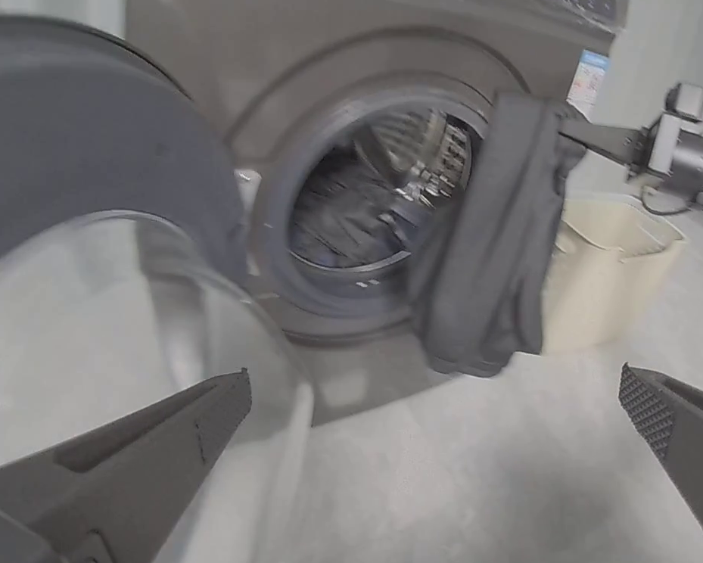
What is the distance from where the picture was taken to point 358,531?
621 millimetres

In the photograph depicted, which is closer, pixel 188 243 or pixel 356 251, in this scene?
pixel 188 243

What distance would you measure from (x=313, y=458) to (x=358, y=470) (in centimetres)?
8.0

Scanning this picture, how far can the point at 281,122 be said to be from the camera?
1.152 feet

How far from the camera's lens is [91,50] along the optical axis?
5.03 inches

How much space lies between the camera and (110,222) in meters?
0.18

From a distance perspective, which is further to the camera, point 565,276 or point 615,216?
point 615,216

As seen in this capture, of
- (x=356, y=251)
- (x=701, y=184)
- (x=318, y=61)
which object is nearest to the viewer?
(x=701, y=184)

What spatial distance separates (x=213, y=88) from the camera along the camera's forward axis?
0.30 m

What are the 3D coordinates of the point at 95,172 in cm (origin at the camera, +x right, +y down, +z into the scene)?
(-11.4, -4.1, 15.7)

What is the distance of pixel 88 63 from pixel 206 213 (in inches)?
6.02

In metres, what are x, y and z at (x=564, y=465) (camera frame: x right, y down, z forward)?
(0.406, 0.398, 0.719)

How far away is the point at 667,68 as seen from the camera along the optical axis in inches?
47.70

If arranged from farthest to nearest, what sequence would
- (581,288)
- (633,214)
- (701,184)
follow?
(633,214)
(581,288)
(701,184)

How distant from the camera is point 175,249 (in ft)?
0.77

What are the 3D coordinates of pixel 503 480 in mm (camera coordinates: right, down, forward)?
(267, 389, 699)

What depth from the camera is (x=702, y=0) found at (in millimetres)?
1005

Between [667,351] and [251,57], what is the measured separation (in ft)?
4.25

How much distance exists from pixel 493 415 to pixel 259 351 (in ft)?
2.24

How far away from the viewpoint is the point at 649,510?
626 mm

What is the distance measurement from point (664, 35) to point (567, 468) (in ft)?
5.43

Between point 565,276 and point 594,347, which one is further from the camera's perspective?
point 594,347

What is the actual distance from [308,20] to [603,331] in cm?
103.9
